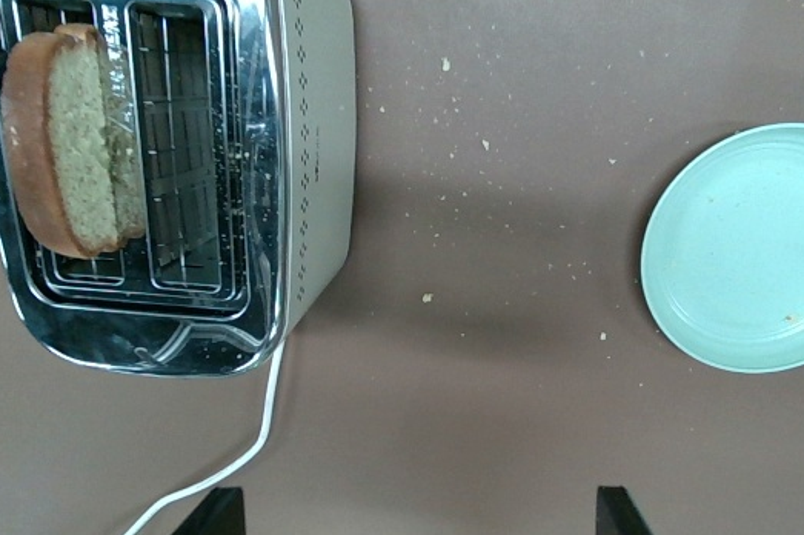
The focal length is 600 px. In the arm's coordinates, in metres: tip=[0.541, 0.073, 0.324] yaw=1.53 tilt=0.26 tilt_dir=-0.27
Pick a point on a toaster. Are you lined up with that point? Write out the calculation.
Toaster: at (225, 22)
Going straight down, the gripper lands at: (471, 214)
Error right in the image ≈ -0.103 m
Error up in the image ≈ 0.133 m
Image right, in the arm's axes = (cos(yaw), sin(yaw)) = (cos(1.53), sin(1.53)) = (0.041, 0.999)
Image up, in the arm's axes = (-sin(yaw), cos(yaw)) = (-0.999, 0.041)
Move = error right · image right + error up · image up = -0.103 · (0.041, 0.999) + 0.133 · (-0.999, 0.041) = (-0.137, -0.097) m
Goal = tip + move = (0.541, 0.073) + (-0.137, -0.097) = (0.404, -0.024) m
Distance to move = √((-0.137)² + (-0.097)²) = 0.168 m
Lined up (within 0.02 m)? 0.168 ≥ 0.02, so no
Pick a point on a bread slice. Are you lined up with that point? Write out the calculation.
Bread slice: at (53, 99)
Going straight down, the gripper lands at: (471, 214)
Error right in the image ≈ -0.163 m
Error up in the image ≈ 0.103 m
Image right, in the arm's axes = (cos(yaw), sin(yaw)) = (cos(1.53), sin(1.53)) = (0.041, 0.999)
Image up, in the arm's axes = (-sin(yaw), cos(yaw)) = (-0.999, 0.041)
Move = error right · image right + error up · image up = -0.163 · (0.041, 0.999) + 0.103 · (-0.999, 0.041) = (-0.110, -0.159) m
Goal = tip + move = (0.541, 0.073) + (-0.110, -0.159) = (0.431, -0.086) m
Distance to move = √((-0.110)² + (-0.159)²) = 0.193 m
Lined up (within 0.02 m)? 0.193 ≥ 0.02, so no
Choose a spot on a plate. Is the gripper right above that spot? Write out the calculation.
Plate: at (774, 243)
Going straight down, the gripper lands at: (471, 214)
Error right in the image ≈ 0.239 m
Error up in the image ≈ -0.023 m
Image right, in the arm's axes = (cos(yaw), sin(yaw)) = (cos(1.53), sin(1.53)) = (0.041, 0.999)
Image up, in the arm's axes = (-sin(yaw), cos(yaw)) = (-0.999, 0.041)
Move = error right · image right + error up · image up = 0.239 · (0.041, 0.999) + (-0.023) · (-0.999, 0.041) = (0.033, 0.238) m
Goal = tip + move = (0.541, 0.073) + (0.033, 0.238) = (0.574, 0.311) m
Distance to move = √(0.033² + 0.238²) = 0.240 m
Lined up (within 0.02 m)? 0.240 ≥ 0.02, so no
